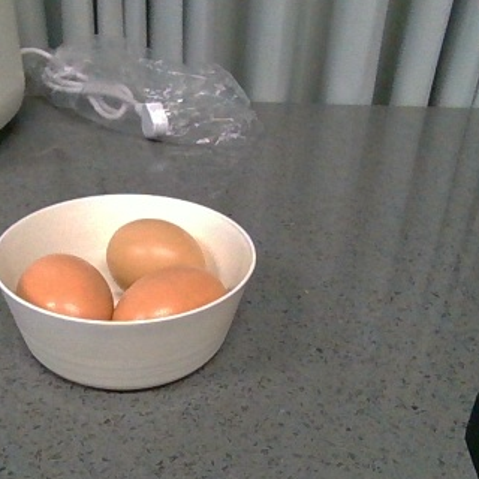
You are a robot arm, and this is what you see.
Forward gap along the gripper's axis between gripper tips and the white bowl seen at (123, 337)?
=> 106 mm
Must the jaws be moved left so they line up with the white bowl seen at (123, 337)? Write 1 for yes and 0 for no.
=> 1
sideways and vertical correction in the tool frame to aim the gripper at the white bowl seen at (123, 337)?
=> left: 25 mm, down: 63 mm
